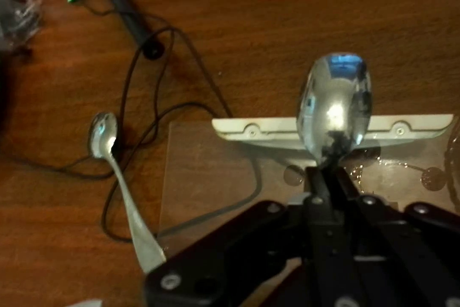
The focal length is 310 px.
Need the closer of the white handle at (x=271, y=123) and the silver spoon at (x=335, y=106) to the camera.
The silver spoon.
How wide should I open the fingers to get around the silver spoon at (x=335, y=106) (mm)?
About 36 mm.
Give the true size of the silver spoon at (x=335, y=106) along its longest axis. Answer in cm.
About 5.8 cm.
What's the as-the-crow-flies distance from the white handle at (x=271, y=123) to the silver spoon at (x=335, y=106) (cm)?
About 11.8 cm.
